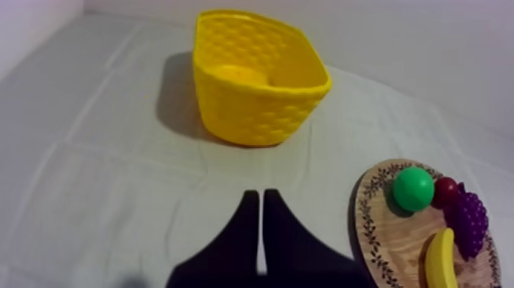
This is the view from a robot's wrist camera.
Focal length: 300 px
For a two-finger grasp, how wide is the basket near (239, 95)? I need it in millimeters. approx. 177 millimeters
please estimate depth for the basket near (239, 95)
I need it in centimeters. approx. 35.2 centimeters
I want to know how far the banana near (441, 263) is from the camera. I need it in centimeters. approx. 31.4 centimeters
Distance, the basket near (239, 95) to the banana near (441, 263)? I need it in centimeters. approx. 34.5 centimeters
